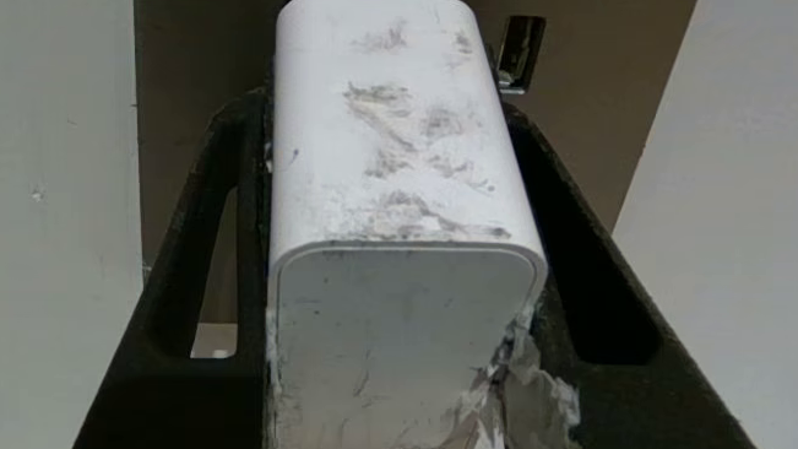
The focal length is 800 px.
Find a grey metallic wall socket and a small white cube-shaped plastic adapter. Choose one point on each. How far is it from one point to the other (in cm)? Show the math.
Grey metallic wall socket: pixel (622, 21), depth ~ 12.9 cm
Small white cube-shaped plastic adapter: pixel (395, 193), depth ~ 9.1 cm
Offset in the image plane ~ 4.9 cm
Depth offset = 12.9 - 9.1 = 3.8 cm
Distance = sqrt(offset in the image plane**2 + depth offset**2) = sqrt(4.9**2 + 3.8**2) = 6.2 cm
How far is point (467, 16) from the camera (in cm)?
11.5
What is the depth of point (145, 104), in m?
0.136
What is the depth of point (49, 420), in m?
0.193
